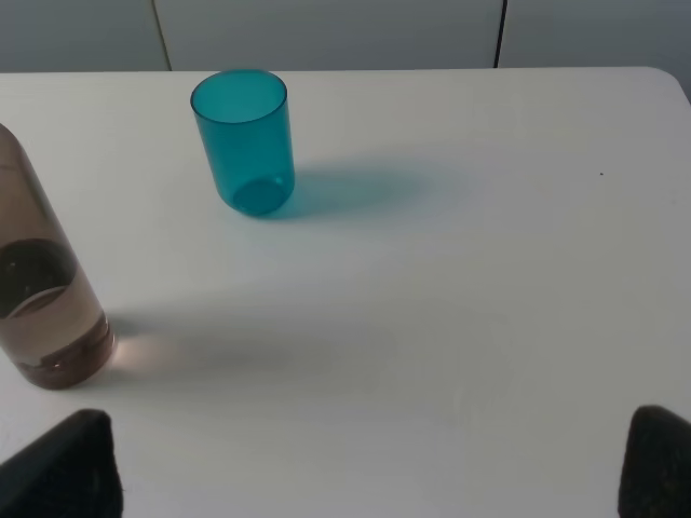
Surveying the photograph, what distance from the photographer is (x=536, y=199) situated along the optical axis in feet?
1.728

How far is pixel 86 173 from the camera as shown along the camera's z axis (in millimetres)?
562

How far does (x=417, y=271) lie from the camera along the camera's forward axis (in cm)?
47.9

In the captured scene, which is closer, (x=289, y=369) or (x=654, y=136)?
(x=289, y=369)

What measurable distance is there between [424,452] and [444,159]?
27.2cm

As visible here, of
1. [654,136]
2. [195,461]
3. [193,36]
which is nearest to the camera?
[195,461]

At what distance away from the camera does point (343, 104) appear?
2.030 ft

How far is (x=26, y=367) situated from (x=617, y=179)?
1.510 feet

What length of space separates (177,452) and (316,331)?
118 mm

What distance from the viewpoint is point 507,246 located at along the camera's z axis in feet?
1.617

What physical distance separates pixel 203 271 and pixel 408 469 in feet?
0.691

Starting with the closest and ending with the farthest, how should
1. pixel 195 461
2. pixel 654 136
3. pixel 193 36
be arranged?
pixel 195 461
pixel 654 136
pixel 193 36

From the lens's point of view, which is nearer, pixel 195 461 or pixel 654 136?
pixel 195 461

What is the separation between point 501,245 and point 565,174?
103 millimetres

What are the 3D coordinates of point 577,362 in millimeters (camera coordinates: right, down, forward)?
(152, 64, 425)

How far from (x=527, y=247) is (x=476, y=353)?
0.350 feet

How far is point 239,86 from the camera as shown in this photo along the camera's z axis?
0.517m

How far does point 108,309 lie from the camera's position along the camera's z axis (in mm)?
464

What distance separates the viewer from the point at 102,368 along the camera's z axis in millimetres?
431

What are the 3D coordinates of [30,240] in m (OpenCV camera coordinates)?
(-0.164, -0.012, 0.345)

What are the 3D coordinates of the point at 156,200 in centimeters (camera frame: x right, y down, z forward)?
(-15.4, -5.2, 53.8)

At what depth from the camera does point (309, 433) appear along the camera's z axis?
0.396 metres

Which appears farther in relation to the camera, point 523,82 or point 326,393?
point 523,82
